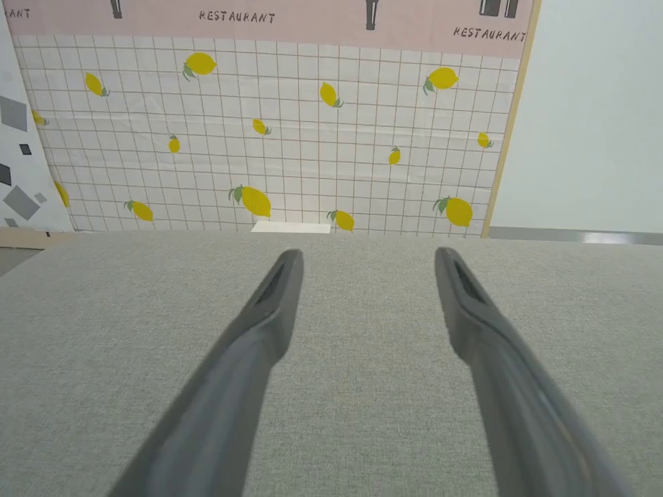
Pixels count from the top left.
Input: From the camera, how far is the point at (387, 220)? A rough figure will do. Answer in a sentence.
Output: Measured from the camera, the point at (387, 220) is 1021 millimetres away.
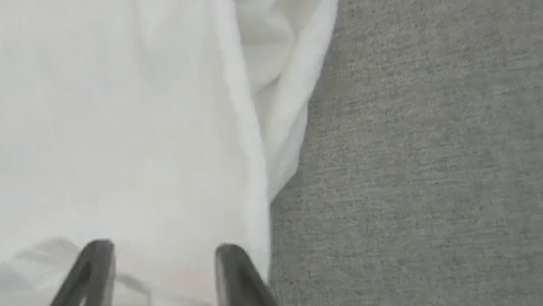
Input: From the camera, how far is the point at (3, 146)? A rough figure will do. Answer in a sentence.
Output: Measured from the camera, the point at (3, 146) is 162 millimetres away.
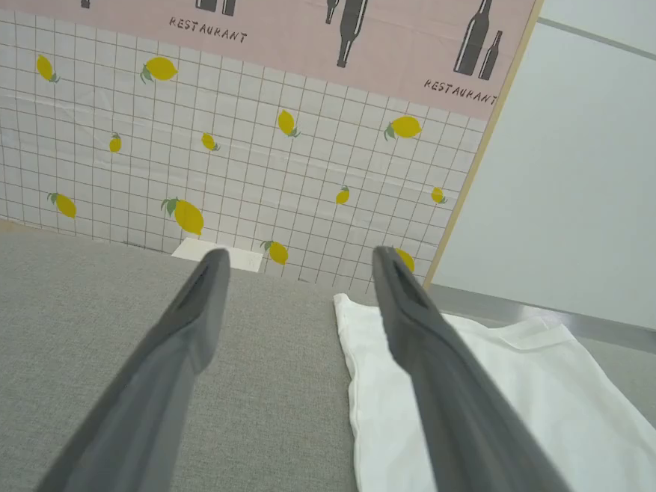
Input: From the camera, how far is the point at (520, 149)? A rough figure will do. Answer in a sentence.
Output: Measured from the camera, the point at (520, 149) is 1124 millimetres away.
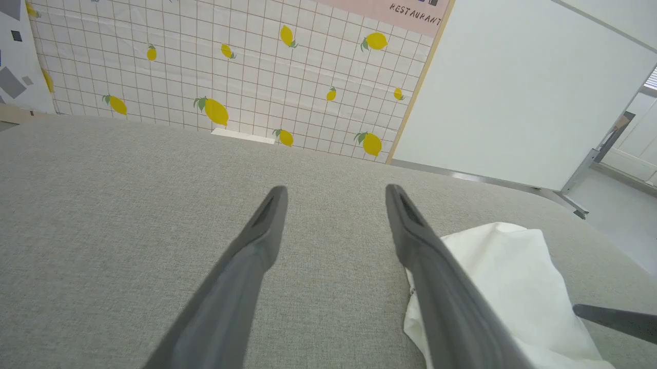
Input: From the camera, how far is the point at (278, 56)? A rough figure will do. Answer in a sentence.
Output: Measured from the camera, the point at (278, 56) is 835 millimetres away.
